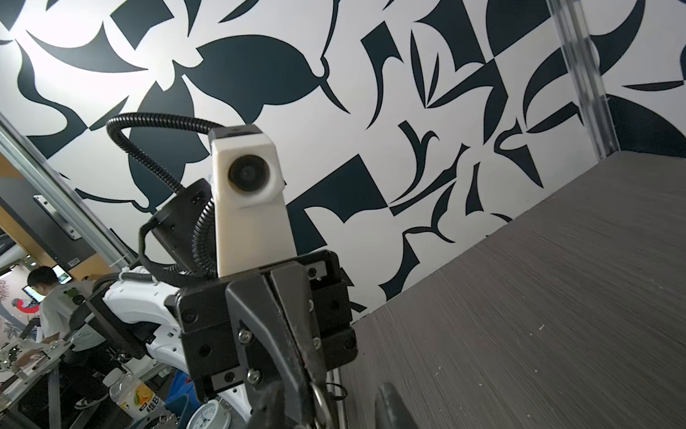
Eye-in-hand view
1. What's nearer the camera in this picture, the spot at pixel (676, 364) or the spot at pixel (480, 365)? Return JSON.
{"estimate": "spot at pixel (676, 364)"}
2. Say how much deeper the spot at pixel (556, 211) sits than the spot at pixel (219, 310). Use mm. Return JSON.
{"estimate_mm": 462}
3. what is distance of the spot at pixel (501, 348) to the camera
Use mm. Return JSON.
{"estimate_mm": 467}
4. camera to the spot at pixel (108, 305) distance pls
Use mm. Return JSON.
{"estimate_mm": 417}
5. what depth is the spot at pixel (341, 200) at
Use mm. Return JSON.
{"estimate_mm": 701}
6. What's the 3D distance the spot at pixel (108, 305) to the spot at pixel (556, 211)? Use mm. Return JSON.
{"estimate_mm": 790}
